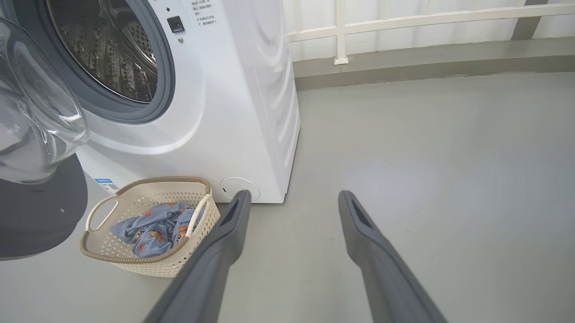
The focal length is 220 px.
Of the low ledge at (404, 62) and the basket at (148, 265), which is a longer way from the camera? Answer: The low ledge.
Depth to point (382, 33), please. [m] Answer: 1.181m.
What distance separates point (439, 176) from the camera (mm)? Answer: 593mm.
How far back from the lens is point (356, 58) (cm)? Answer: 119.1cm.
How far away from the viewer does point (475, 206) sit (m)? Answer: 0.506m.
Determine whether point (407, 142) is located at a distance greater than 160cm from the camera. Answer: No.
